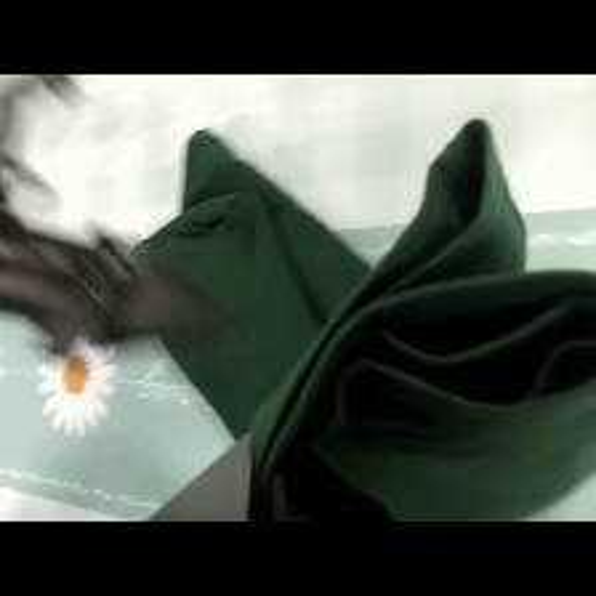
### The spot at pixel (339, 150) and the spot at pixel (129, 360): which one is nearer to the camera?
A) the spot at pixel (129, 360) B) the spot at pixel (339, 150)
B

### Could you estimate how far the spot at pixel (381, 121) is from the camera?
A) 13 inches B) 18 inches C) 26 inches
B

### The spot at pixel (267, 288) and the spot at pixel (97, 174): which of them is farther from the lens?
A) the spot at pixel (267, 288) B) the spot at pixel (97, 174)
B

